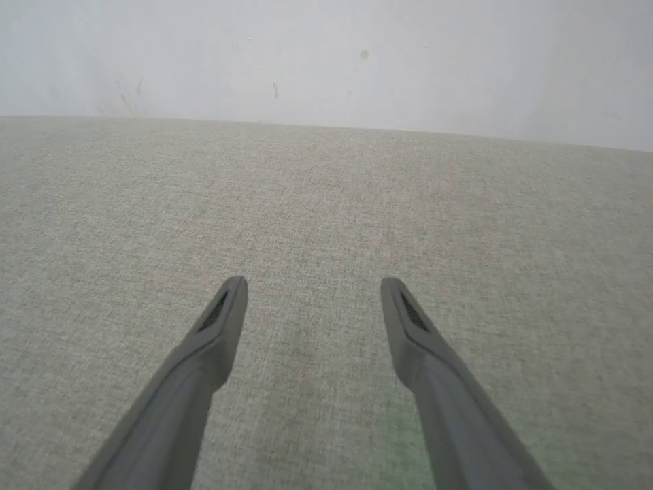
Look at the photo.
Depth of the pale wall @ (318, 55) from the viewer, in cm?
44.0 cm
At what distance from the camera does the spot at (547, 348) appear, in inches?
4.9 in
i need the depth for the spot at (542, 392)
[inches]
4.4 in
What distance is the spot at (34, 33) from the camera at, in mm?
492 mm
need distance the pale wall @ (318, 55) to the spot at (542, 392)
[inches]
17.8 in
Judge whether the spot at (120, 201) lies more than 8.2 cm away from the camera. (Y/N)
Y
